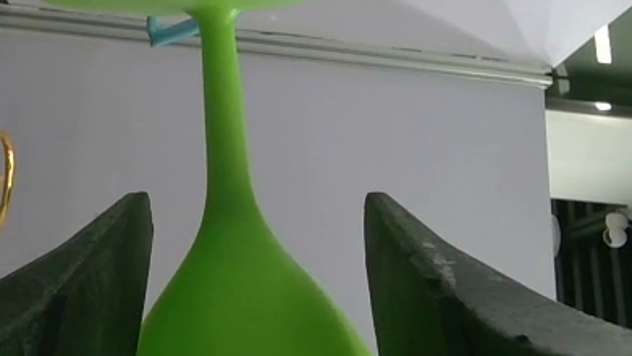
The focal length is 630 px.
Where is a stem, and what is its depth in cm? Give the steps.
Position in the image: (230, 188)
Opposite edges: (210, 10), (231, 216)
Size in the image = √((231 - 210)² + (216 - 10)²) = 207 px
True size ≈ 4.6 cm
Distance from the camera = focal length × true size / size in the image = 630 × 4.6 / 207 = 14.0 cm
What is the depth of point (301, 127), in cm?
103.2
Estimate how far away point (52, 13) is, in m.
1.03
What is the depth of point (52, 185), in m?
0.96
